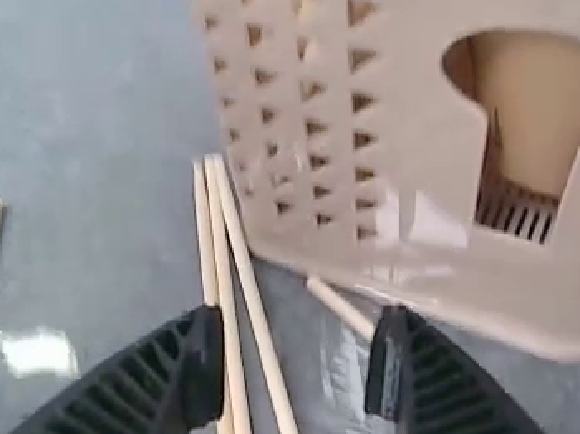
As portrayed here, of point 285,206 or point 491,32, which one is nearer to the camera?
point 491,32

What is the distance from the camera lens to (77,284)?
11.77 inches

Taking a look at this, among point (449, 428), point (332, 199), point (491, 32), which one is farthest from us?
point (332, 199)

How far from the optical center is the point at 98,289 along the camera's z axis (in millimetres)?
297

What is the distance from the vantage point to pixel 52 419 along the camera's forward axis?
9.5cm

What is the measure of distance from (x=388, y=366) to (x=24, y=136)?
0.944 ft

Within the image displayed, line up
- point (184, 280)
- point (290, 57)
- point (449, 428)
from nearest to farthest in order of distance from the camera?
point (449, 428), point (290, 57), point (184, 280)

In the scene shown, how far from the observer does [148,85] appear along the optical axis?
0.376m

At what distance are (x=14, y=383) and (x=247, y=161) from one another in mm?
117

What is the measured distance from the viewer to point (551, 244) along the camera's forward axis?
0.717 ft

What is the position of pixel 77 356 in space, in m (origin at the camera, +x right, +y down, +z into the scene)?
(-0.078, 0.051, 0.278)

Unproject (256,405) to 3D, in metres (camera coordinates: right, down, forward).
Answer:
(-0.012, 0.064, 0.259)

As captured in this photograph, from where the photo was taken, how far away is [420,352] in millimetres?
114

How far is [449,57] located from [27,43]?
294mm

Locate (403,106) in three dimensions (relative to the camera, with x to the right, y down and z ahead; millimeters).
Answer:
(31, -30, 201)

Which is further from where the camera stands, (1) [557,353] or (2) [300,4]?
(1) [557,353]

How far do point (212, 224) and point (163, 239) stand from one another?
2.2cm

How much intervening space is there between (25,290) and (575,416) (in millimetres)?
208

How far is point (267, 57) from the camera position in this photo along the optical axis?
0.211m

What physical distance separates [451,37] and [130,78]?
9.43 inches

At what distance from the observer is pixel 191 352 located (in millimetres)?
116

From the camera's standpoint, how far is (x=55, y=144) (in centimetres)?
35.2

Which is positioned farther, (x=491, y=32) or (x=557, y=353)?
(x=557, y=353)
